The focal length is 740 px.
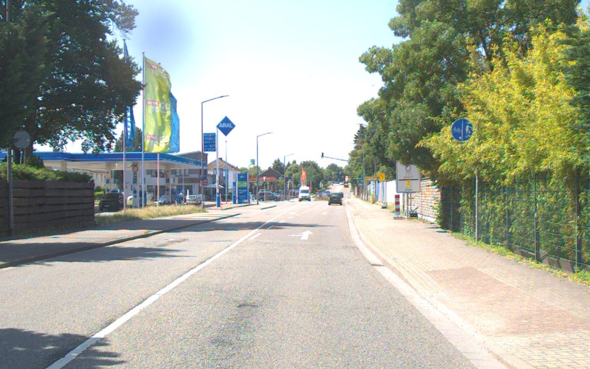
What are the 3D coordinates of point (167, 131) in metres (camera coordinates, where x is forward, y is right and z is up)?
(48.14, -8.32, 3.28)

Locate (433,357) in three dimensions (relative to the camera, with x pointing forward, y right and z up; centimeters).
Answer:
(709, 133, -158)

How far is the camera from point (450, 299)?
10.9 m

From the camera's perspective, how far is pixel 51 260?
17.6 meters

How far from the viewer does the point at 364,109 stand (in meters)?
28.8

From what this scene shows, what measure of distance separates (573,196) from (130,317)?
8.43 meters

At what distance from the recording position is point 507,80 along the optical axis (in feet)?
59.7

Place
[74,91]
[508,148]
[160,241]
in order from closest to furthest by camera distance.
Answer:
1. [508,148]
2. [160,241]
3. [74,91]

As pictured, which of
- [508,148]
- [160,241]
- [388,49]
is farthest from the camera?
[388,49]

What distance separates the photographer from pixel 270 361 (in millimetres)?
6817

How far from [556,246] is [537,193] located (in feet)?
4.37

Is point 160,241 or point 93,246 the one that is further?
point 160,241

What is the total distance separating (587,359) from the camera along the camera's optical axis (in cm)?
669

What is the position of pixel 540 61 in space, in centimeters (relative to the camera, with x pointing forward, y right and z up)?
(1666, 553, 264)

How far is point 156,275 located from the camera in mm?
13902

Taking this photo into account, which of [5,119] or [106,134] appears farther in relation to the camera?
[106,134]

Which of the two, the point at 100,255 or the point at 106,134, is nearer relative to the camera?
the point at 100,255

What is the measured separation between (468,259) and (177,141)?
39342mm

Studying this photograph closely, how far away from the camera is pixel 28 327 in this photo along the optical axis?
863 centimetres

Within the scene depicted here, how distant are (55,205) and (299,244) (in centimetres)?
1334

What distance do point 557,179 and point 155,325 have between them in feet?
24.8

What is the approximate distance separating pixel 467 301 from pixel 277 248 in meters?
10.3

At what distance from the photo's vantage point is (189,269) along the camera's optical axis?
15138 millimetres
